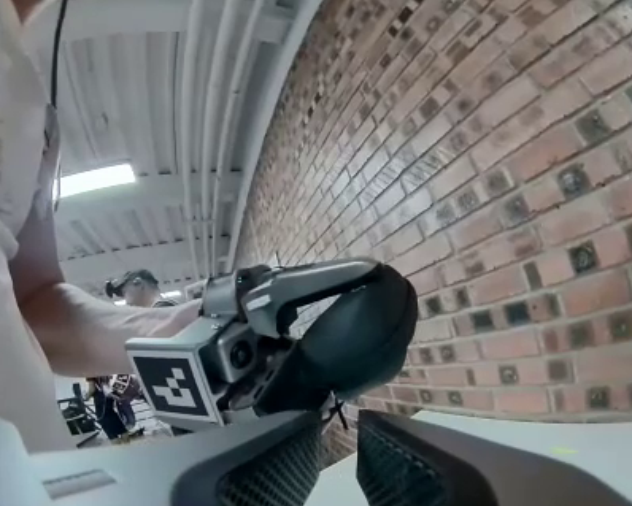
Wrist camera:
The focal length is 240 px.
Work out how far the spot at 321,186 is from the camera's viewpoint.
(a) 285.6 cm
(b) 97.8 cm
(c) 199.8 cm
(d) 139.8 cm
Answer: b
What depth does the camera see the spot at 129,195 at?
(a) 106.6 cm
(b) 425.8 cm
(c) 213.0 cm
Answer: c
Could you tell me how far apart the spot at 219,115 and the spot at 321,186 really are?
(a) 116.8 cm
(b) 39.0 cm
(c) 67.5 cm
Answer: a
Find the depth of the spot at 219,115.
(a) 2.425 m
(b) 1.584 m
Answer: b
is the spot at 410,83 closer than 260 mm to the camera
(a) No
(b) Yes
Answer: a
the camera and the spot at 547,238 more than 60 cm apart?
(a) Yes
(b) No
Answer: b
